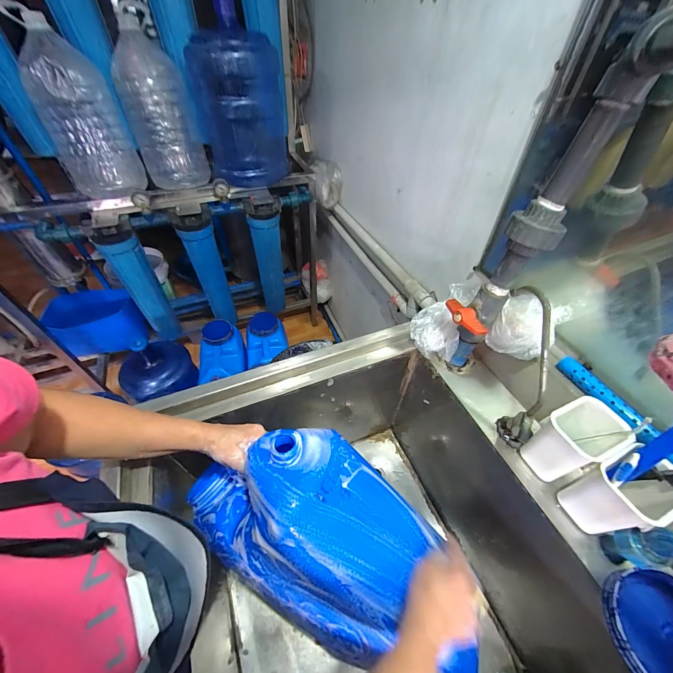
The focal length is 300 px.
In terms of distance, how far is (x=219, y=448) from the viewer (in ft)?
1.387

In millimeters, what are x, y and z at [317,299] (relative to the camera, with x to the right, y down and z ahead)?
(-115, -220, 1807)

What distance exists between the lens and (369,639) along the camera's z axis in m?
0.399

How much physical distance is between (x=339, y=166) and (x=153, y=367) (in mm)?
1086

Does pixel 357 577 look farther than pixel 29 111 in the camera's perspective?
No

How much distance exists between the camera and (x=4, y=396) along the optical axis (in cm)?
22.9

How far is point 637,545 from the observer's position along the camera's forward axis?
35.3 centimetres

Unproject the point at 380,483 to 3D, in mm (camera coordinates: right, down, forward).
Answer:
(64, 215, 441)

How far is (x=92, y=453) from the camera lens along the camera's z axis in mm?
374

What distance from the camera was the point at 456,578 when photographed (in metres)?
0.367

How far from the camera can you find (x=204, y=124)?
107.9cm

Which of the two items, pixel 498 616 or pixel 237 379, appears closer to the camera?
pixel 237 379

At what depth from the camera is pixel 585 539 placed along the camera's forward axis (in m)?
0.409

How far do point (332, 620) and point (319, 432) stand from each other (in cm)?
25.5

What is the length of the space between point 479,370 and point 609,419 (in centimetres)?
21.2

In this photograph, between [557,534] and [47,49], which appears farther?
[47,49]

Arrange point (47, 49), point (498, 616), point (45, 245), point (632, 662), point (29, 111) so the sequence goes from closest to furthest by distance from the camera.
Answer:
1. point (632, 662)
2. point (498, 616)
3. point (47, 49)
4. point (29, 111)
5. point (45, 245)

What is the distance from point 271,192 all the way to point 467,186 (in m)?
0.785

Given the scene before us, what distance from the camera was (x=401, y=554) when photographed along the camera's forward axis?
0.398 meters

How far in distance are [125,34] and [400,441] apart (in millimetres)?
1499

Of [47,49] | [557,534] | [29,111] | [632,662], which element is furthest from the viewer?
[29,111]

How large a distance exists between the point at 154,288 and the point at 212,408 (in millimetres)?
900

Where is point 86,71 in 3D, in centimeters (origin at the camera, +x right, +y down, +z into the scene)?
(-67.6, -71.6, 81.1)
